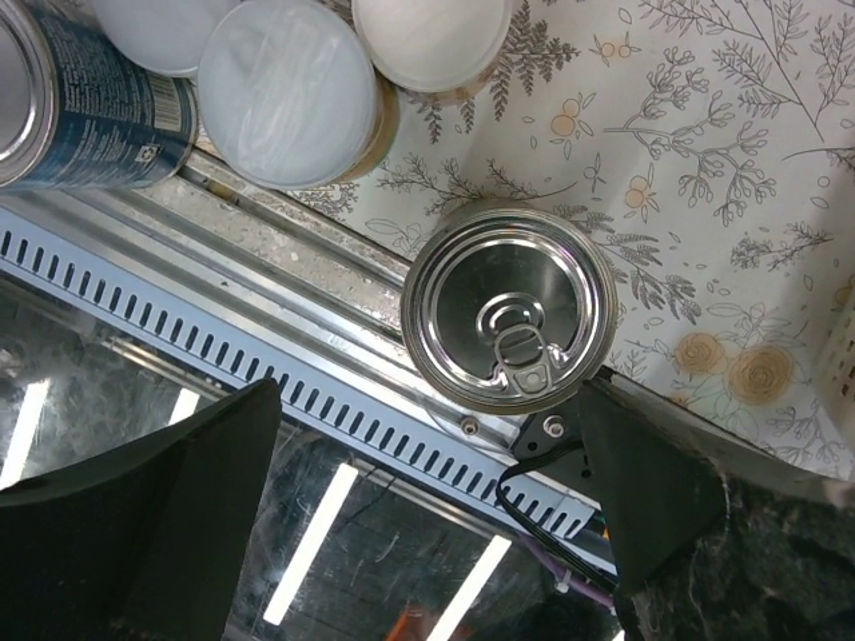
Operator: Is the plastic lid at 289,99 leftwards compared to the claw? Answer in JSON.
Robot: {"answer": true}
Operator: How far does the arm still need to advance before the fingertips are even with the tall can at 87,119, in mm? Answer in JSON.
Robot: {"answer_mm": 123}
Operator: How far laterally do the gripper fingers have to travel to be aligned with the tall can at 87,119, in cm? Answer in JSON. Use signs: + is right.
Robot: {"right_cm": -14.4}
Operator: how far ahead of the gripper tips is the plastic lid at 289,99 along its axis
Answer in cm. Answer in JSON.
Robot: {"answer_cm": 12.6}
